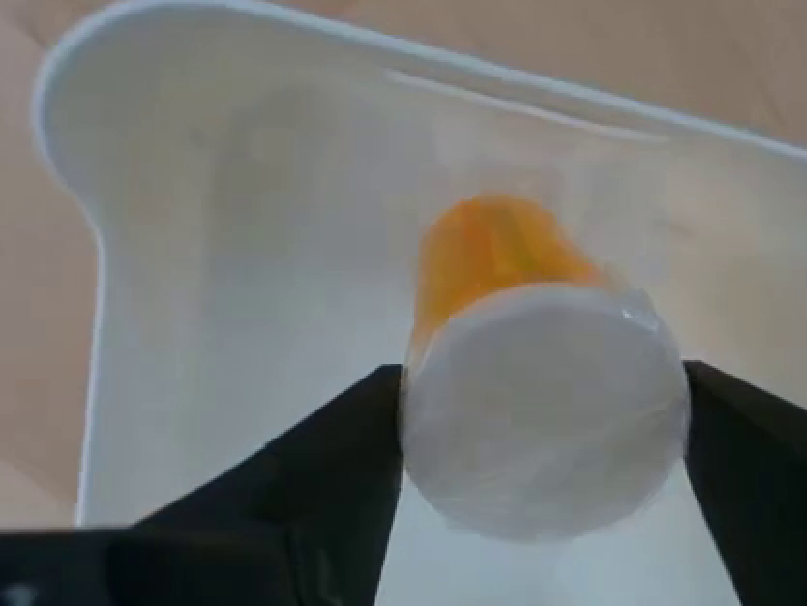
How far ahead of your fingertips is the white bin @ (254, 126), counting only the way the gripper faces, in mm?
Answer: Roughly 70 mm ahead of the tips.
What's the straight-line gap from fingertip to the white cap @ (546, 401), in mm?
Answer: About 17 mm from the white cap @ (546, 401).
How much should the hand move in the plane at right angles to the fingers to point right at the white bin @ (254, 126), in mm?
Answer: Move the gripper 69 mm to the left and 40 mm up.
